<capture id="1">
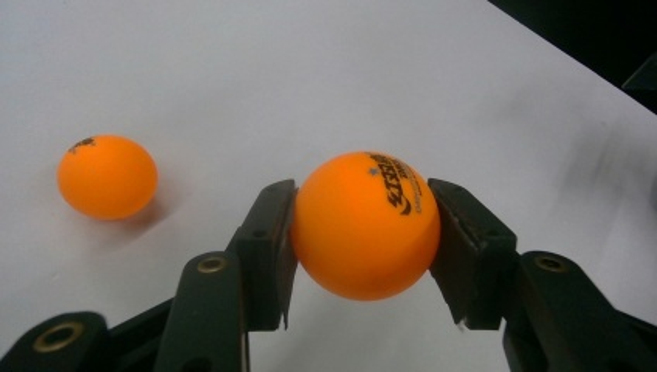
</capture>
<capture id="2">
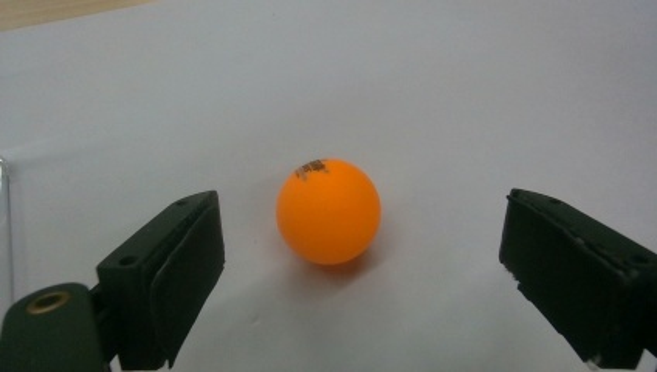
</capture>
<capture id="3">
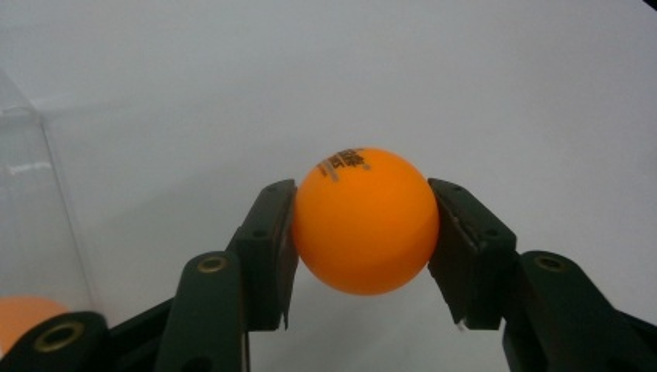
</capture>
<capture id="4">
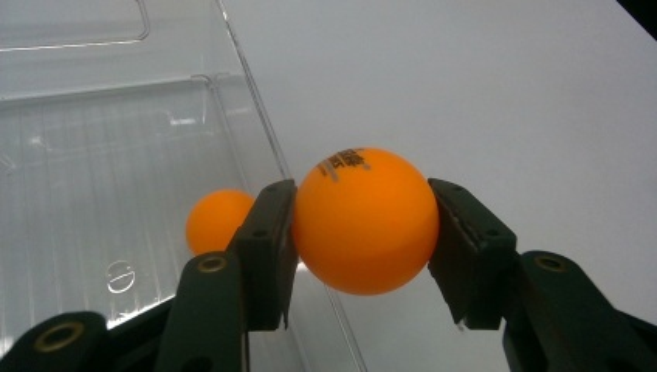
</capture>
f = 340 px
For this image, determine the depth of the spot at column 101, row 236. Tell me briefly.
Approximately 7 inches.
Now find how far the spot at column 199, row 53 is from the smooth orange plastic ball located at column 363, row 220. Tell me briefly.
Close to 9 inches.
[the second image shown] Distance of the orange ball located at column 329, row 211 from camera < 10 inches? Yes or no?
Yes.
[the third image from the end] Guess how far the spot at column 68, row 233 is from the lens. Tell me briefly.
Looks like 5 inches.
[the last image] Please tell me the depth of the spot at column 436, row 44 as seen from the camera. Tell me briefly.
Depth: 13 inches.
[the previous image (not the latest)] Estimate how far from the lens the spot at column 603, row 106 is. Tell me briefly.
About 11 inches from the camera.
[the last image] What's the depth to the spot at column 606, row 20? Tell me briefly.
Maybe 17 inches.
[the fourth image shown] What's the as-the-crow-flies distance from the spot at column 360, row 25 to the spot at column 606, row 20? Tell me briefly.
About 14 inches apart.
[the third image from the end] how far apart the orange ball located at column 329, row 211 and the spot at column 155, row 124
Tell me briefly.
roughly 5 inches
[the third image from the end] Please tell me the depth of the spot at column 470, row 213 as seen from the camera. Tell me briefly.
6 inches or so.
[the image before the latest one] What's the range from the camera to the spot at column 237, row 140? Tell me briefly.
7 inches, roughly.
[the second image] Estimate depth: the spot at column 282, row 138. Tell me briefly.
I'd say 7 inches.
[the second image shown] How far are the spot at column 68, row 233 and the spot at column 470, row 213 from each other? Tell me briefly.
~7 inches
